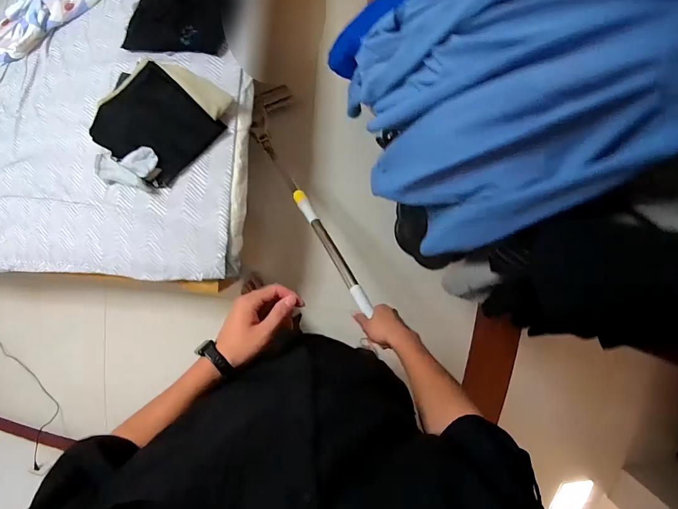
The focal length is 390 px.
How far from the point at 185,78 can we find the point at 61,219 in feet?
1.75

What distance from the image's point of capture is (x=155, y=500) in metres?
0.21

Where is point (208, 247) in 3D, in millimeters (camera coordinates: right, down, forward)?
(-330, -23, 942)

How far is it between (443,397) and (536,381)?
4.178 feet

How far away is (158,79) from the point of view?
0.86 meters

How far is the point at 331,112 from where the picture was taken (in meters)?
1.40

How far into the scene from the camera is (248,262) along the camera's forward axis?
1.72m

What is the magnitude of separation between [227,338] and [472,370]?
1.34 m

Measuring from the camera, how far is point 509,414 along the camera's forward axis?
1.63 m

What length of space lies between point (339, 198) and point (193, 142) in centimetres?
70.8

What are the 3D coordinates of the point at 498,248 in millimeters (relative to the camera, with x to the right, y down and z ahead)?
(278, -20, 625)

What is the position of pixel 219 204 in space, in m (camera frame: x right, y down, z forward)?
(-0.299, -0.134, 0.949)

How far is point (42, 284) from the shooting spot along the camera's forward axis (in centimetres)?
127.3

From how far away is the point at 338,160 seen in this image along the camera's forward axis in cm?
144.7

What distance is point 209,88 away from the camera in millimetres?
897

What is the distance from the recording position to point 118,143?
0.86 metres

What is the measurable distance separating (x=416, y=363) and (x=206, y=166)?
0.71m

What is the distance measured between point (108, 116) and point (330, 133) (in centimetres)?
80.2
